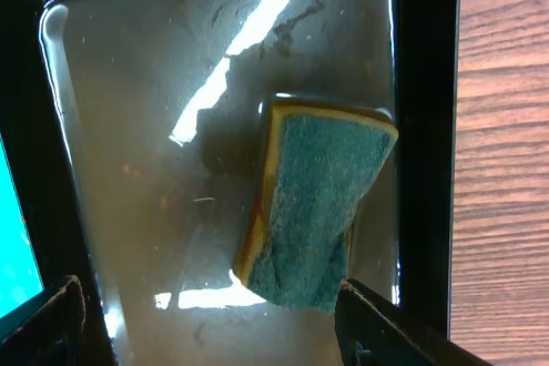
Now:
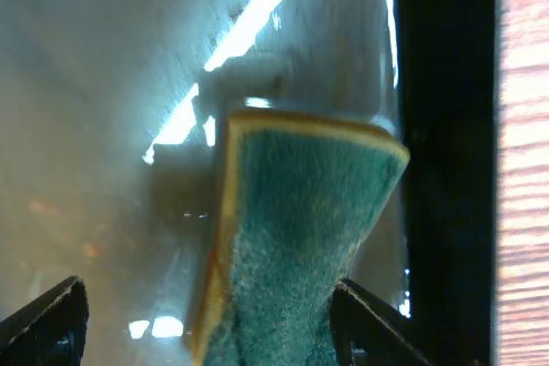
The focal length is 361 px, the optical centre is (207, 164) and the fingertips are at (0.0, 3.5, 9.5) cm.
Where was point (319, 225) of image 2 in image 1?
[334, 180]
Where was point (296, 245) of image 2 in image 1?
[318, 193]
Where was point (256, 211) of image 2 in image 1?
[290, 170]
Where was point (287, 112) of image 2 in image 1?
[314, 102]
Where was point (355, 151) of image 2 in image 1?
[360, 129]
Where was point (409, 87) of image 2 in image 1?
[402, 86]
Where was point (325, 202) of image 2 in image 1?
[338, 164]
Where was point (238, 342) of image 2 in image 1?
[274, 262]
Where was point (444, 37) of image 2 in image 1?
[425, 51]
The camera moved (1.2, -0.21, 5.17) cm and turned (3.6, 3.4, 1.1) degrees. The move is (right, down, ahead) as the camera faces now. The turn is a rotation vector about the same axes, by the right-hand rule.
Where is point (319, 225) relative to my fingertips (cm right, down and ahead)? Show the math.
Same point in image 1: (334, 180)
Lens distortion: small
Without the rotation = (334, 180) rotated by (-3.6, -3.4, -1.1) degrees = (311, 200)
Shift in y = 200 - 225 = -25 px
Pixels from centre = 200 - 164 = 36 px
Depth = (focal length * move down - pixels from centre * move ahead) / shift = (361 * (-0.21) - 36 * 5.17) / (-25) = (-75.81 - 186.12) / (-25) = -261.93 / (-25) = 10.5 cm
Right of the camera = (x - centre x) * depth / focal length = (319 - 207) * 10.5 / 361 = 3.3 cm
Down from the camera = (y - centre y) * depth / focal length = (225 - 164) * 10.5 / 361 = 1.8 cm
From the fingertips = (right, down, depth) - fingertips = (3.3, 1.8, 10.5) - (0.0, 3.5, 9.5) = (3.3, -1.7, 1.0) cm
Would closing now pinch that exact spot? no
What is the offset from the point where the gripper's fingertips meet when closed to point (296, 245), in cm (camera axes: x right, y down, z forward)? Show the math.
Same point in image 1: (318, 193)
Lens distortion: small
Without the rotation = (318, 193) rotated by (-3.6, -3.4, -1.1) degrees = (296, 213)
Shift in y = 213 - 245 = -32 px
Pixels from centre = 213 - 164 = 49 px
Depth = (focal length * move down - pixels from centre * move ahead) / shift = (361 * (-0.21) - 49 * 5.17) / (-32) = (-75.81 - 253.33) / (-32) = -329.14 / (-32) = 10.3 cm
Right of the camera = (x - centre x) * depth / focal length = (296 - 207) * 10.3 / 361 = 2.5 cm
Down from the camera = (y - centre y) * depth / focal length = (245 - 164) * 10.3 / 361 = 2.3 cm
From the fingertips = (right, down, depth) - fingertips = (2.5, 2.3, 10.3) - (0.0, 3.5, 9.5) = (2.5, -1.2, 0.8) cm
Would closing now pinch that exact spot? maybe
